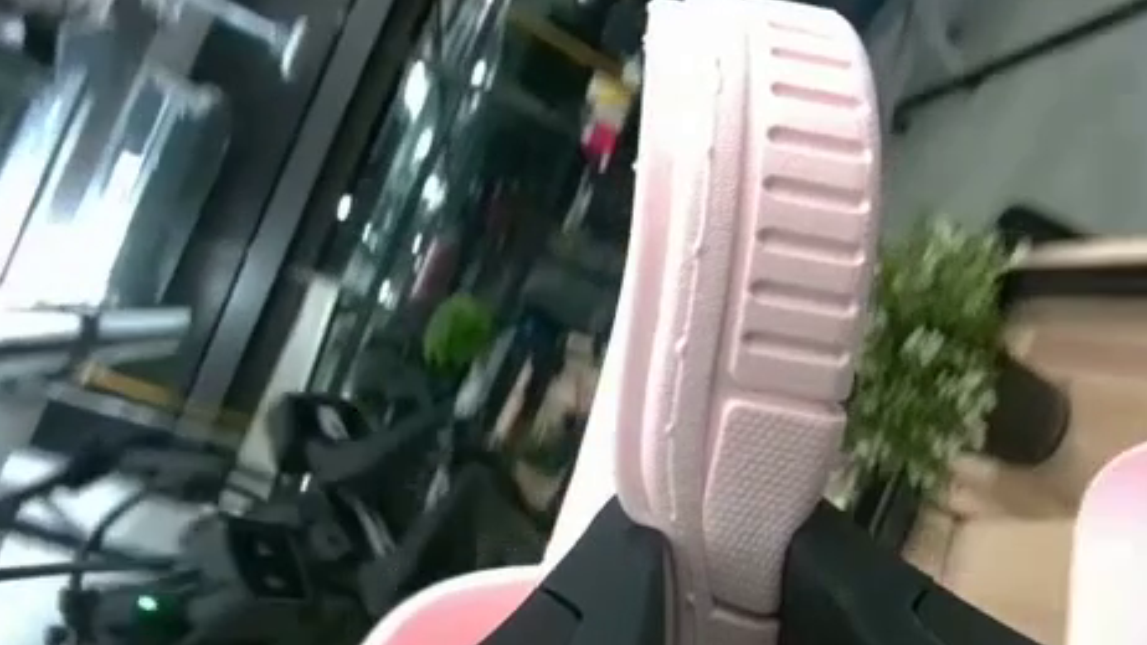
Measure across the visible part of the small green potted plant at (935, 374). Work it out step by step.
Real span ≈ 12.3 cm
Edges: (889, 244), (963, 450)
Span in the image = sqrt((963 - 889)^2 + (450 - 244)^2) = 219 px
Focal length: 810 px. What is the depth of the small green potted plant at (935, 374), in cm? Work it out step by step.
Distance = focal length * real span / span in the image = 810 * 12.3 / 219 = 45.5 cm
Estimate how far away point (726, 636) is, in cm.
9.3
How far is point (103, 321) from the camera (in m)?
3.00
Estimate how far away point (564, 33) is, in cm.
436.6
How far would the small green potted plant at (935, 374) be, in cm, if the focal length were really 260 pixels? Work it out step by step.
Distance = focal length * real span / span in the image = 260 * 12.3 / 219 = 14.6 cm
